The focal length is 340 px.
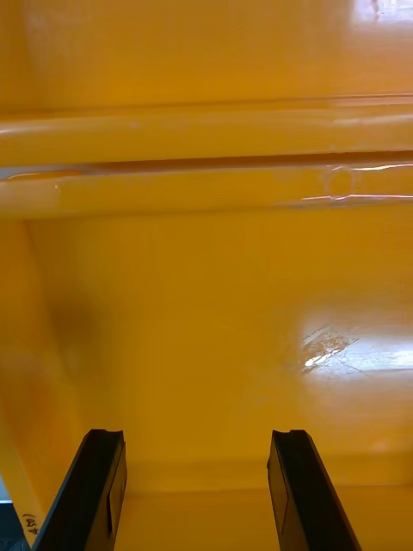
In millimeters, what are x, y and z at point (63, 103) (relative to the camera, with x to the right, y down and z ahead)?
(-68, -86, 168)

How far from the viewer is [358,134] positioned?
4.64 inches

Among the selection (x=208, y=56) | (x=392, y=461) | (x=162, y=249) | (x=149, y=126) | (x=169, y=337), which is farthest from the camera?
(x=392, y=461)

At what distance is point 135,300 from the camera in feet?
0.714

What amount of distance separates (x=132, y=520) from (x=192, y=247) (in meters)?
0.247

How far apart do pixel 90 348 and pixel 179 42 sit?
188mm

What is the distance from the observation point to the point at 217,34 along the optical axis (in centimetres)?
15.8

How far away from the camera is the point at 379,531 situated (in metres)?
0.276

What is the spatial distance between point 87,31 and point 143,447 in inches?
11.04

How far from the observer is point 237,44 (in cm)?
16.0

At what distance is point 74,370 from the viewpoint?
0.241 m

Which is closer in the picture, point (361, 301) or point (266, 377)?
point (361, 301)

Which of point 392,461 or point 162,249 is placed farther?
point 392,461

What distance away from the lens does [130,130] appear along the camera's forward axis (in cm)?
11.5

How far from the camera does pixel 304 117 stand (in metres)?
0.115

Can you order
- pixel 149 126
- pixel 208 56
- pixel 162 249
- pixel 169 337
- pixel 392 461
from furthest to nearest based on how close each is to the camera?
pixel 392 461 → pixel 169 337 → pixel 162 249 → pixel 208 56 → pixel 149 126

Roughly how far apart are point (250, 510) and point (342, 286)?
0.216 m

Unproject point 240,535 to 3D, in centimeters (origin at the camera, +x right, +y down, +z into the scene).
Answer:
(3.4, 21.3, 27.5)

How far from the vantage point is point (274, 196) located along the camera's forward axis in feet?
0.412

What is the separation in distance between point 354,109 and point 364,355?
7.05 inches

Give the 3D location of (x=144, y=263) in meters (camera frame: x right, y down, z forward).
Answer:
(-0.033, -0.007, 0.207)

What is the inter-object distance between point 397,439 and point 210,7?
0.328 m

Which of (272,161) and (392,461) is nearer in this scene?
(272,161)
